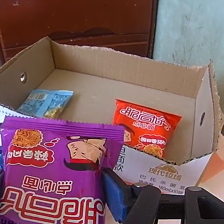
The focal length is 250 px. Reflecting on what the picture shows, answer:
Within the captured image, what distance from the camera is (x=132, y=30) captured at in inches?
26.86

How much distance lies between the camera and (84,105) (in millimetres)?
384

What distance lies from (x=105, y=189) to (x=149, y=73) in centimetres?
31.4

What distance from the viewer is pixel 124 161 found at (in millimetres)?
266

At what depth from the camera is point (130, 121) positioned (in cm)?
31.5

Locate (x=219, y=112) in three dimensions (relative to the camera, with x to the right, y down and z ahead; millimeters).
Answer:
(121, 0, 262)

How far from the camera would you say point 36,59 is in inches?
15.68

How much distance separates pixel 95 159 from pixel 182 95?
31.5 cm

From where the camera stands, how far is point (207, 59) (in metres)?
0.498

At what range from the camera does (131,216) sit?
2.95 inches

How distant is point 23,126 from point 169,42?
1.892ft

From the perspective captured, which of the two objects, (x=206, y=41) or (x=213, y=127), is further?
(x=206, y=41)

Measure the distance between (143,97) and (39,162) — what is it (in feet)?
0.988

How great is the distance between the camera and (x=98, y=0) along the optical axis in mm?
592

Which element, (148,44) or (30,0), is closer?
(30,0)

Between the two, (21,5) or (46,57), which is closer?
(46,57)

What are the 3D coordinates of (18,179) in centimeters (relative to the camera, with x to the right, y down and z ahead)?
(-4.5, 3.4, 11.5)

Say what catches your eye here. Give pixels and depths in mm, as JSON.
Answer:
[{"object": "glossy purple packet", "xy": [53, 176], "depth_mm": 119}, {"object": "cardboard box", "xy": [121, 62], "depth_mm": 415}]
